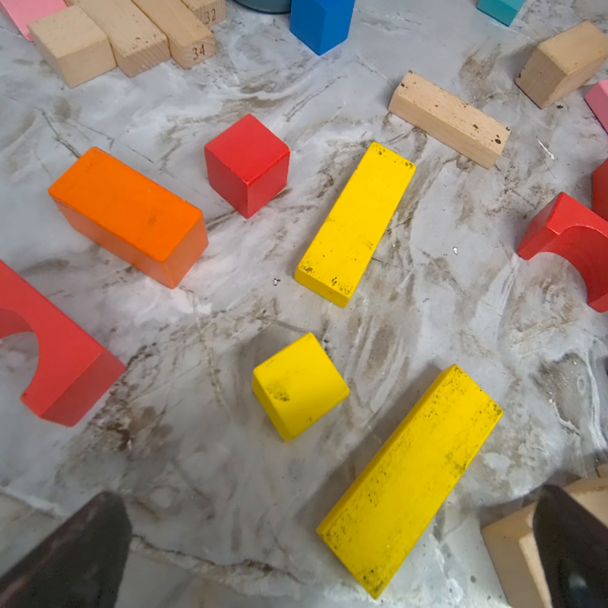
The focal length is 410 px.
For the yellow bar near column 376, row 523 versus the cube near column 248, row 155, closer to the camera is the yellow bar.
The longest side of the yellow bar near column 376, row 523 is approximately 8.5 cm.
